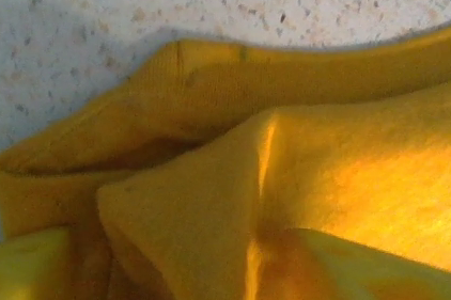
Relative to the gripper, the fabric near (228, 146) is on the right.
